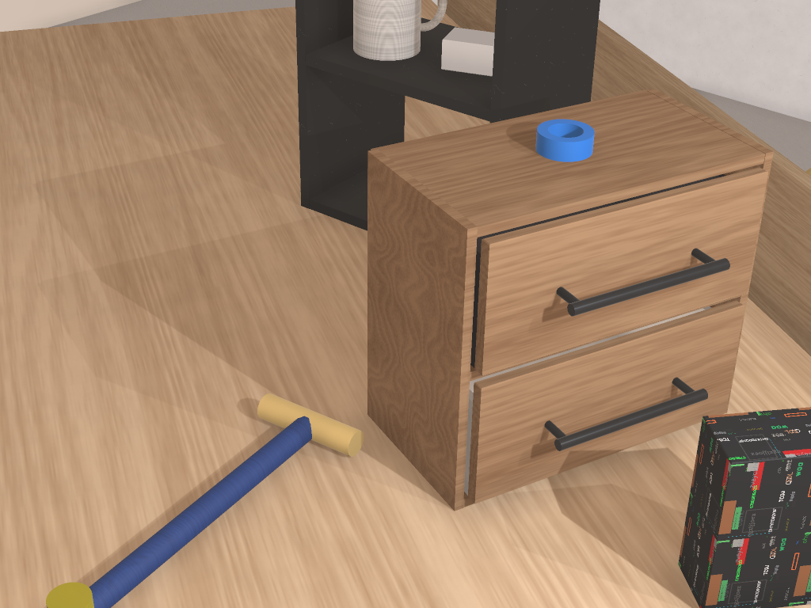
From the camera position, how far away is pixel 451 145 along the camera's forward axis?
1.171 m

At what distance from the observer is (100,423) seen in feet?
4.220

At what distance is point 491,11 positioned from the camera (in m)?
2.236

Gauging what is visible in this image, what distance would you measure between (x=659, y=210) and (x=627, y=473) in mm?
269

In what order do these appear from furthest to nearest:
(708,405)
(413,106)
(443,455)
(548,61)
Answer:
(413,106) > (548,61) > (708,405) > (443,455)

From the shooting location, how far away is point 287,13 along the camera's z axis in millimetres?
2368

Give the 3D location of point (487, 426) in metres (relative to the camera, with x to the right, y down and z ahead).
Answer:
(0.072, 0.107, 1.132)

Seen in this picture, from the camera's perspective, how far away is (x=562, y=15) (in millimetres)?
1475

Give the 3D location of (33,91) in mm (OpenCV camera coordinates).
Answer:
(-582, -333, 2025)

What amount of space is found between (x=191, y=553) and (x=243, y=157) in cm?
82.3

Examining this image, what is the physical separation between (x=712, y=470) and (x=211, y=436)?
1.631 feet

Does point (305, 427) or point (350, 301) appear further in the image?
point (350, 301)

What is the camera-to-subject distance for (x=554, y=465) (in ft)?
3.946

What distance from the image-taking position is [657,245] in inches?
44.61

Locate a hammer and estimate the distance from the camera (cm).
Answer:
[228, 492], 116.3 cm

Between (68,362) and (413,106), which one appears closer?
(68,362)

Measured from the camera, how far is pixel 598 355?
1.162 meters

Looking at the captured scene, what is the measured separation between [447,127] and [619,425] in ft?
2.827
